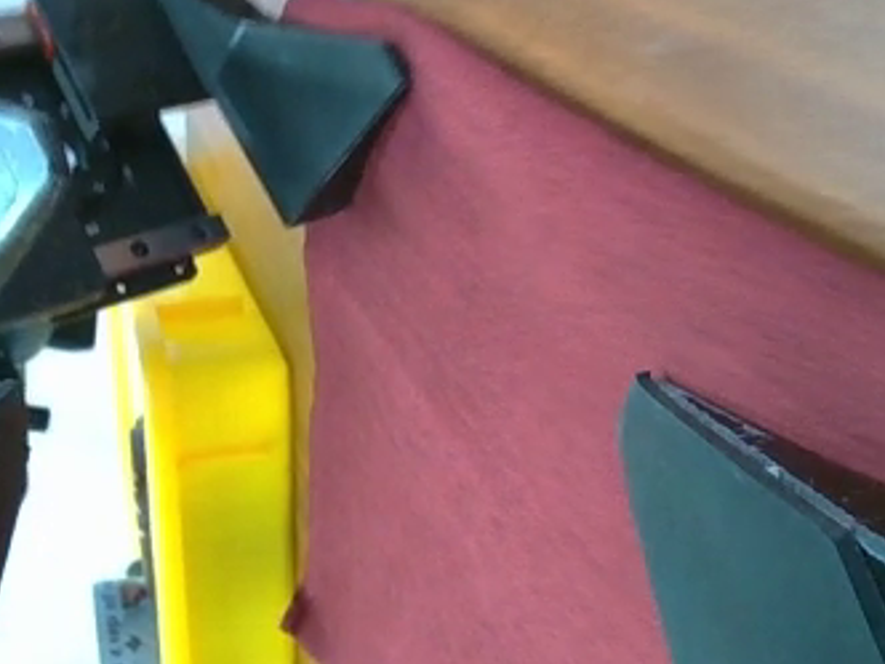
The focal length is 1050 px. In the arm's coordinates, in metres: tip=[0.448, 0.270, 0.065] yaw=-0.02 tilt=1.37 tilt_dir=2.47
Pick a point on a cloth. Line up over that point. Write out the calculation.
Cloth: at (518, 265)
Going straight down, the gripper lands at: (655, 371)
Offset right in the picture: about -0.048 m
Offset up in the picture: about 0.006 m
Picture right, in the arm's axes = (cos(yaw), sin(yaw)) = (cos(-0.02), sin(-0.02)) = (1.000, -0.020)
Picture up, in the arm's axes = (-sin(yaw), cos(yaw)) = (0.020, 1.000)
Move = offset right * picture right + offset up * picture up = -0.048 * (1.000, -0.020) + 0.006 * (0.020, 1.000) = (-0.048, 0.007) m
Goal = tip + move = (0.448, 0.270) + (-0.048, 0.007) = (0.400, 0.277) m
Distance to move = sqrt((-0.048)^2 + 0.007^2) = 0.049 m
Lined up before moving (within 0.02 m)? 0.049 >= 0.02, so no
